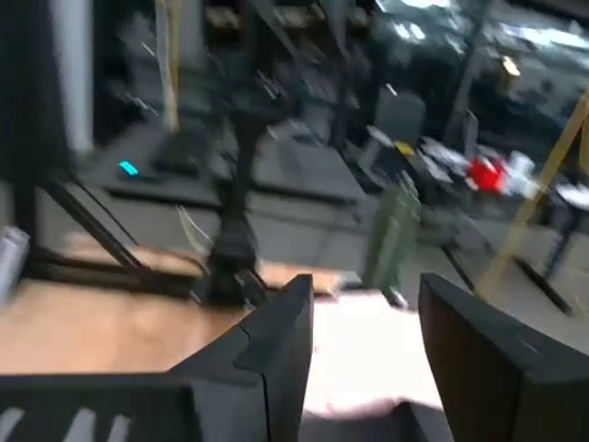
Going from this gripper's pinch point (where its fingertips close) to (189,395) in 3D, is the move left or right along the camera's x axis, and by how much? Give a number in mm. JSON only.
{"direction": "left", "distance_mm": 31}

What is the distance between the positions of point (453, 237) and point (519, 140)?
1.351m

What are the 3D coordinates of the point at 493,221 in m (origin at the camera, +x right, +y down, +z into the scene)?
(2.016, 0.006, 3.830)

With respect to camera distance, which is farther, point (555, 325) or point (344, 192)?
point (555, 325)

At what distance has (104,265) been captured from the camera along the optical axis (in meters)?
0.861

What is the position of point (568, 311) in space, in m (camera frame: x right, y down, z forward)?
(2.080, 0.686, 2.803)

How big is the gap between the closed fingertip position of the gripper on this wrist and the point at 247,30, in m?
0.383

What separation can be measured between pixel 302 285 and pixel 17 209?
31.83 inches

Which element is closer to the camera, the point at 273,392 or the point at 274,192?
the point at 273,392

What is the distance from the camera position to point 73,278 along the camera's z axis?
81.6 centimetres

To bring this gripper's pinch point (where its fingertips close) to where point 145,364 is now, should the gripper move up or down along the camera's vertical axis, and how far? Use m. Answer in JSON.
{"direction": "down", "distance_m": 0.215}

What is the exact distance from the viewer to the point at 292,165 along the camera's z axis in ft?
4.428

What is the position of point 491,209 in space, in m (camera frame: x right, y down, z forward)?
(1.965, -0.116, 3.783)

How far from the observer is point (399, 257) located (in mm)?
642

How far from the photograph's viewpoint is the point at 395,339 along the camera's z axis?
51.1 centimetres

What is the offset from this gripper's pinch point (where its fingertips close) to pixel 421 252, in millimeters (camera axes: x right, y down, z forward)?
(1056, 246, 3167)

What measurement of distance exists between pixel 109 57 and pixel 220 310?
3449mm

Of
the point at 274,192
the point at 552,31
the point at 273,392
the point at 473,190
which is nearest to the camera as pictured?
the point at 273,392

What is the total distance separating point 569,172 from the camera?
107.70 inches

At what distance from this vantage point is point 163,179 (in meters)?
1.203

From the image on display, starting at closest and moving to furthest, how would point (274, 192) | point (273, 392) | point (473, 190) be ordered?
point (273, 392), point (274, 192), point (473, 190)

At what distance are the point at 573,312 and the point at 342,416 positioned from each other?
3214 mm

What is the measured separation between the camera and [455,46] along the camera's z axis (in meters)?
3.593

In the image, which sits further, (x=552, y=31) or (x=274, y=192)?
(x=552, y=31)

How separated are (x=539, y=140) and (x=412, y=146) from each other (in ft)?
5.613

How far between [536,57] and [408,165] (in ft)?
7.304

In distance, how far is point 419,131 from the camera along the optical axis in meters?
3.564
